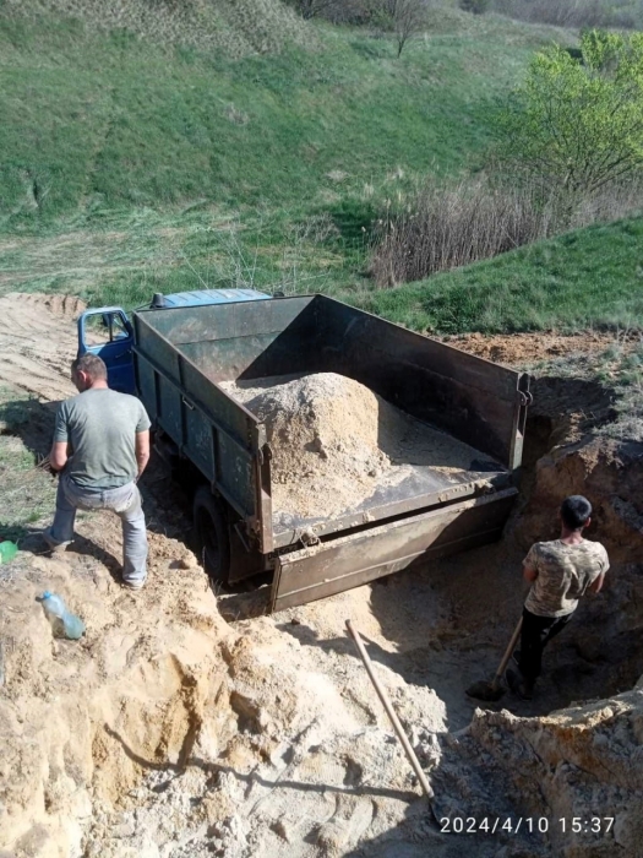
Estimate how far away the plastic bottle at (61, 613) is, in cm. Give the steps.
Edges: (39, 597), (80, 639)
Real span ~ 35.0 cm
Span in the image = sqrt((80 - 39)**2 + (639 - 597)**2) = 59 px
Focal length ~ 740 px
Depth = focal length * real span / span in the image = 740 * 35.0 / 59 = 439.0 cm
